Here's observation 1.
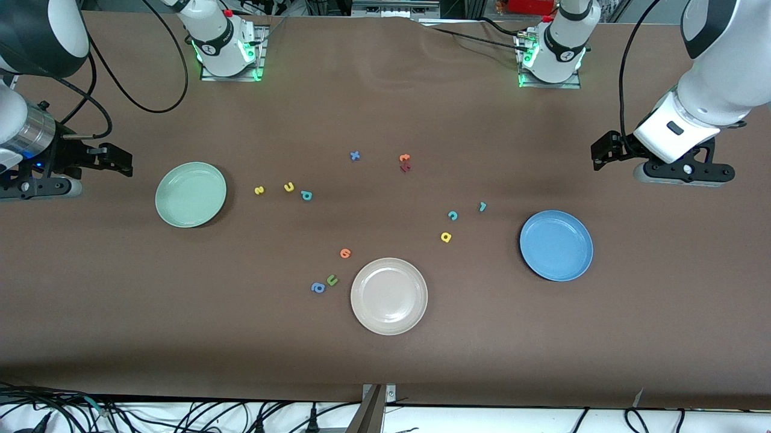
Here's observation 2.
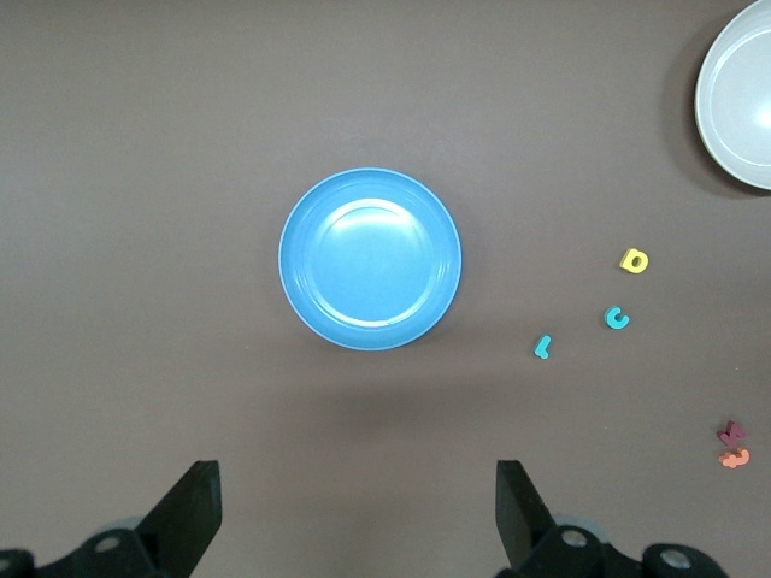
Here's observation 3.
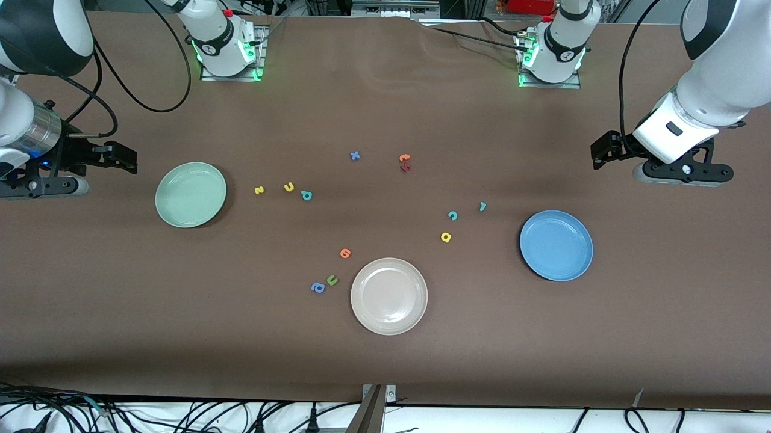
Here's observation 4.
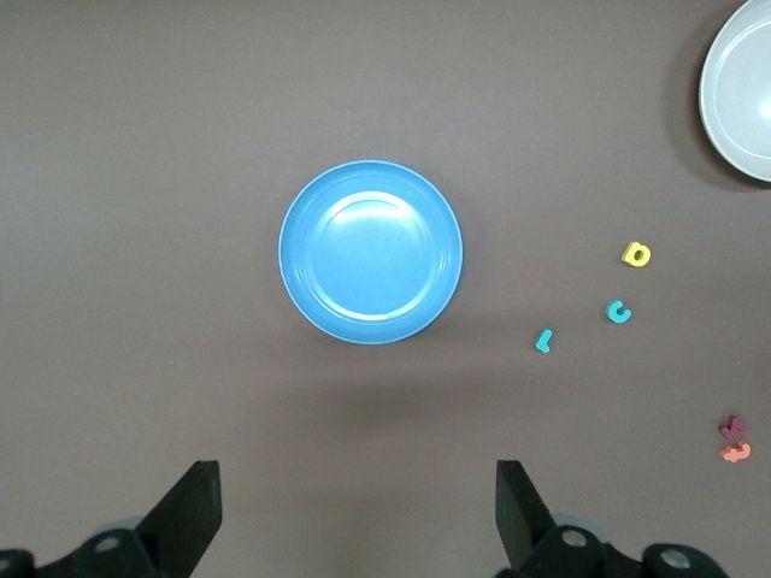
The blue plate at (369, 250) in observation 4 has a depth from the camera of 0.521 meters.
